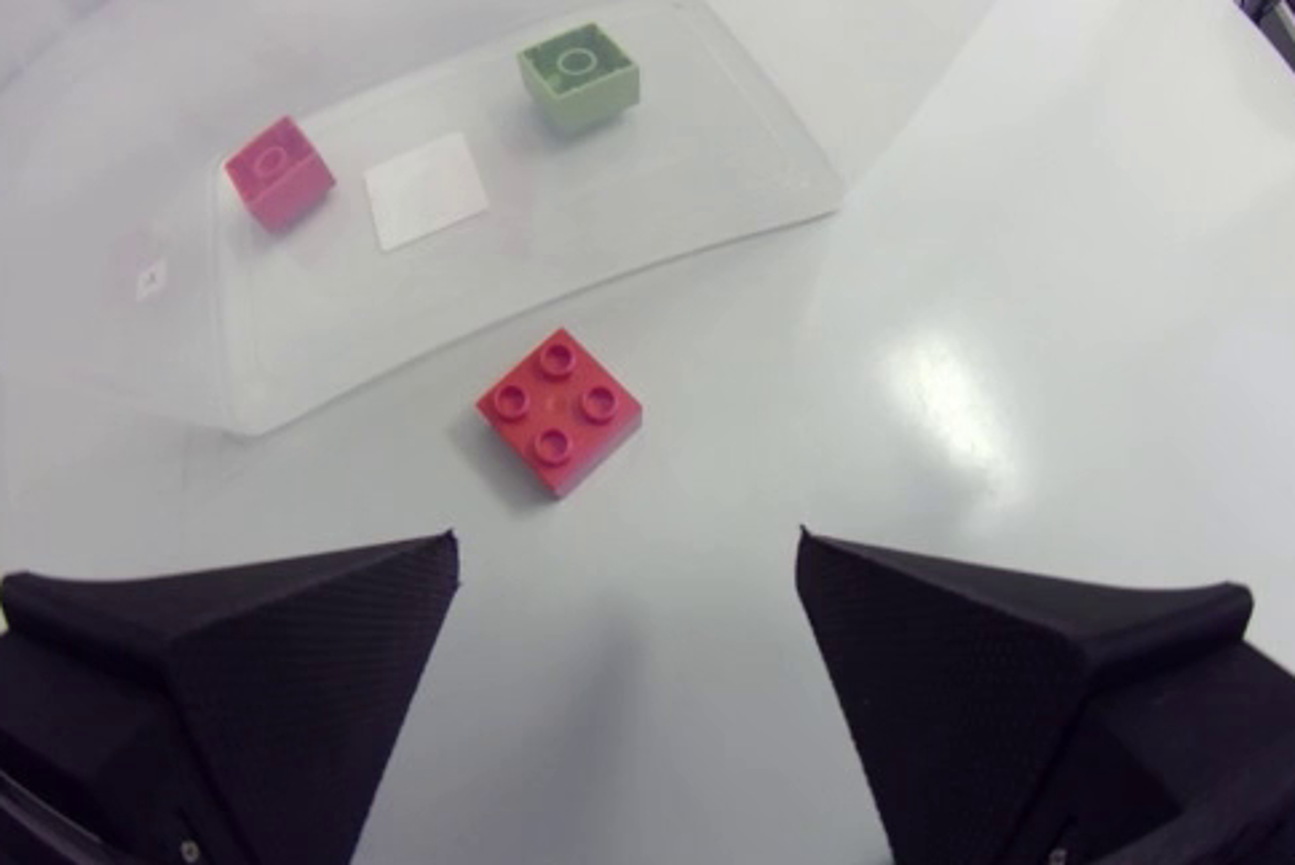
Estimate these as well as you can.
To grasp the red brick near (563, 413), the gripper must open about 3.2 centimetres.
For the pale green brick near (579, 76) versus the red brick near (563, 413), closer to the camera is the red brick.
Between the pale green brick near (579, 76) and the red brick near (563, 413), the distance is 11.8 centimetres.
